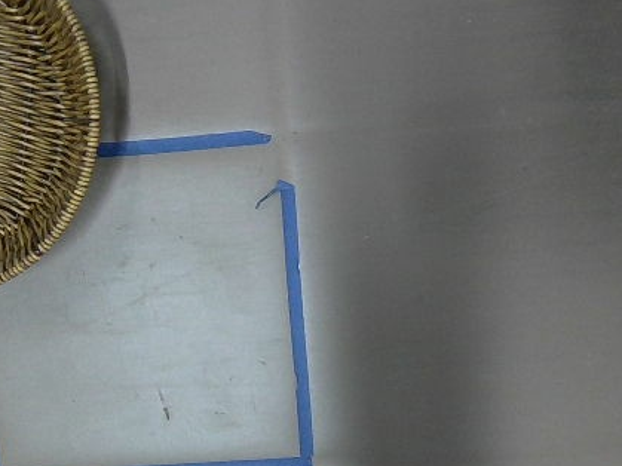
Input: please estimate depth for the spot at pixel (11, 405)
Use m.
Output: Approx. 0.496m.
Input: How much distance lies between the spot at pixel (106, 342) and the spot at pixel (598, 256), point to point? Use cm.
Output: Approx. 35.2cm.
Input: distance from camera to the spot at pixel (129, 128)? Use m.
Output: Approx. 0.474m.
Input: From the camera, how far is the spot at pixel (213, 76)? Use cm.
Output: Approx. 47.0cm.
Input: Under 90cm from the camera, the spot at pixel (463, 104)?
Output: Yes.
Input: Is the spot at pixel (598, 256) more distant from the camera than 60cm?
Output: No.
